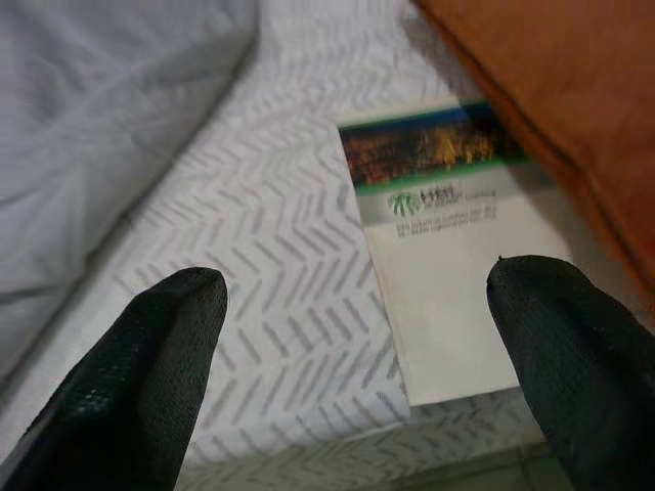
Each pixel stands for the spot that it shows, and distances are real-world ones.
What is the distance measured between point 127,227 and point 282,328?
0.571ft

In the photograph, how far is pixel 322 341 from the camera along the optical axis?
289mm

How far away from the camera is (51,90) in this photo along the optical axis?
0.471 m

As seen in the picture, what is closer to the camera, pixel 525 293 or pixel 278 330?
pixel 525 293

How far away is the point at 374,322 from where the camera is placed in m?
0.291

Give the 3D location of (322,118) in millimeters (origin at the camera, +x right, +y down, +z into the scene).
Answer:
(-8, -127, 411)

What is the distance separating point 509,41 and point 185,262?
0.308 metres

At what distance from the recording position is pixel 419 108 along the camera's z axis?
1.303 ft

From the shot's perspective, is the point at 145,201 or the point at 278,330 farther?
the point at 145,201

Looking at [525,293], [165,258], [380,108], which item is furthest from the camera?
[380,108]

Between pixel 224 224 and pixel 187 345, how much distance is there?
0.283m

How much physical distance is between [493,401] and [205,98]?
1.278ft

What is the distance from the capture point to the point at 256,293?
312mm

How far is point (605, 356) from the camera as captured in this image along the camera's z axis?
0.061m

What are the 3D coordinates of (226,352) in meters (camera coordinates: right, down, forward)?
(-0.075, 0.076, 0.294)

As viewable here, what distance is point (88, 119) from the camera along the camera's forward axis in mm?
368

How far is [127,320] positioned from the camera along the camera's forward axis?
2.81 inches

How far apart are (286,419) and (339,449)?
0.179ft

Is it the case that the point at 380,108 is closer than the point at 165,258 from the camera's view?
No

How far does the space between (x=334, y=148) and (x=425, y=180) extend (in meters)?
0.091

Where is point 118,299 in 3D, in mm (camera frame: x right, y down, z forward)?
(-167, 42, 323)

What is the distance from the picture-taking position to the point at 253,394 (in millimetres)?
280

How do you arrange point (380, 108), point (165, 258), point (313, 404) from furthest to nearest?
point (380, 108)
point (165, 258)
point (313, 404)
